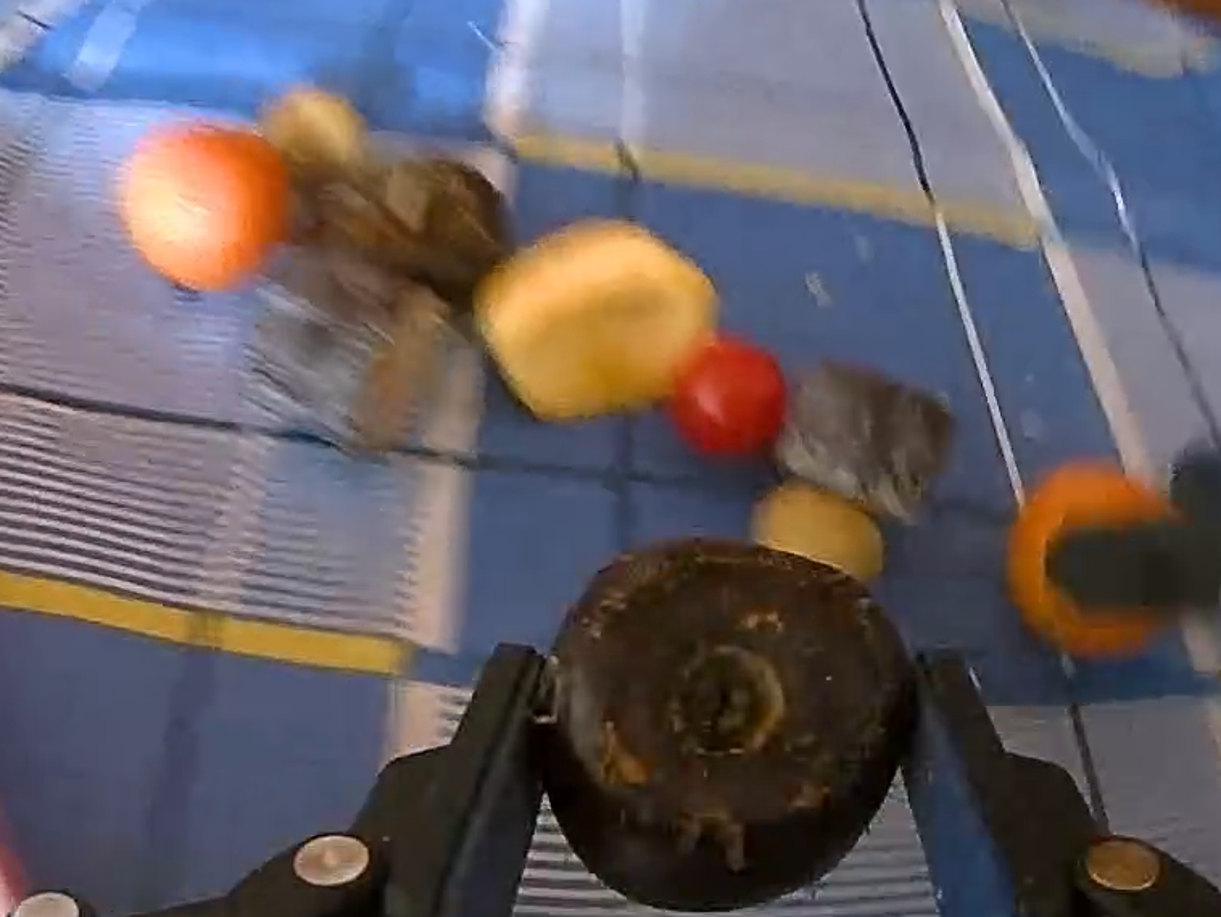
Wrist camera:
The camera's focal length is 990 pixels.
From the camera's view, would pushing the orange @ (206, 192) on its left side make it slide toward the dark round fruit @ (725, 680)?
yes
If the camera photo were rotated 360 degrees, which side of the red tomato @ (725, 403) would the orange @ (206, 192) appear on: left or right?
left
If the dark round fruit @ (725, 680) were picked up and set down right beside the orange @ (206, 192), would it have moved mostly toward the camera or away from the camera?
away from the camera
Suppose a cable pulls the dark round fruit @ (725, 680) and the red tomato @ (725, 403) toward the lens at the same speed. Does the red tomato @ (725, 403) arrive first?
no
